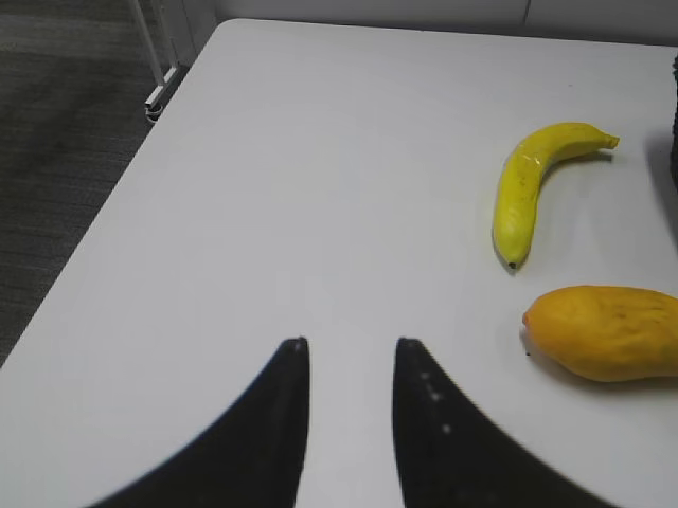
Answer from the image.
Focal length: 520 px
**How far away does the banana seen at (530, 185) sit from the point where this was shot, in meters? Leave out the unit.**
0.40

**What's the depth of the spot at (404, 271) in this frame, in meters? Leave out the unit.**
0.39

**Compute the norm of the vector from the banana seen at (530, 185) to the spot at (149, 367). In meters, please. Leave out the unit.**
0.31

**The spot at (604, 54) — depth, in meters? Leave out the unit.**
0.55

